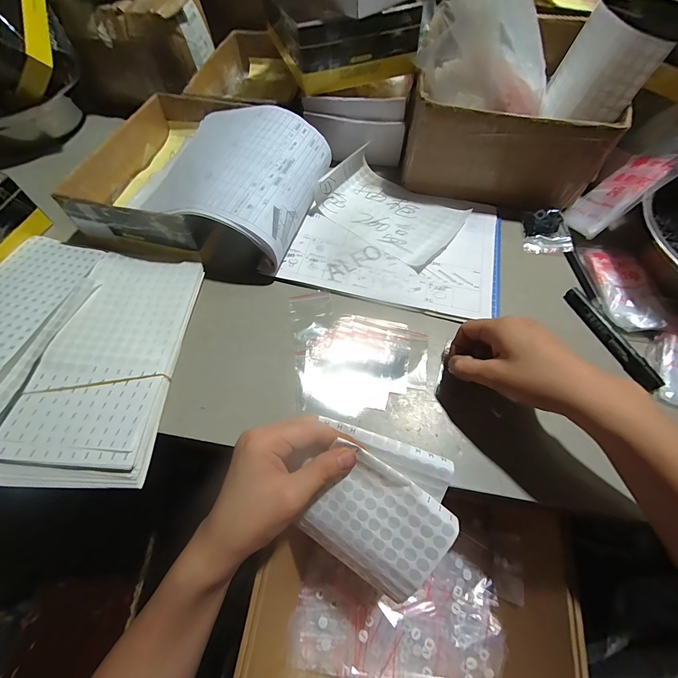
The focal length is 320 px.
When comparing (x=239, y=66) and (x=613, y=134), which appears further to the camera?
(x=239, y=66)

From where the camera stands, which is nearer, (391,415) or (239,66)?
(391,415)

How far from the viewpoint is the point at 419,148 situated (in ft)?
1.461

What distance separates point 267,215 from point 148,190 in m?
0.214

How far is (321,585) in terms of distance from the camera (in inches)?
14.50

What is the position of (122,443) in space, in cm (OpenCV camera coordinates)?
(-19.6, 9.5, 29.1)

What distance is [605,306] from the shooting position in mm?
385

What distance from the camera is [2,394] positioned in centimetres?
32.1

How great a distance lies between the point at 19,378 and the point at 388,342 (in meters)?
0.382

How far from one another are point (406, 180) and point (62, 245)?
0.484 metres

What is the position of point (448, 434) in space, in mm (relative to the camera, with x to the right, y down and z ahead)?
(107, 94, 315)

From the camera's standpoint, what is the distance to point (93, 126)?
59.0cm

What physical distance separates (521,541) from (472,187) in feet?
1.524

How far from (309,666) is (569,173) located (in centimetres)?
65.8

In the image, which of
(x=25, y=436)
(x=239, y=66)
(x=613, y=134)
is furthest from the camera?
(x=239, y=66)

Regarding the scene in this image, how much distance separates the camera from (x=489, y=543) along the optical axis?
0.391 meters

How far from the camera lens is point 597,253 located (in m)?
0.425

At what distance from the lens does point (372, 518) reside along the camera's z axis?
27.5 cm

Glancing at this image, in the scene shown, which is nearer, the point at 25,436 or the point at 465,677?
the point at 25,436

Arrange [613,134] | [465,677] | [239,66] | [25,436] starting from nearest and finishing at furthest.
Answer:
[25,436]
[465,677]
[613,134]
[239,66]

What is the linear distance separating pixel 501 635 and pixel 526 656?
31 millimetres

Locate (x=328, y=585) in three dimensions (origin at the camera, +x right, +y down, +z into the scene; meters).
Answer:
(-0.012, 0.282, 0.368)

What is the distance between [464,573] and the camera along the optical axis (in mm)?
374
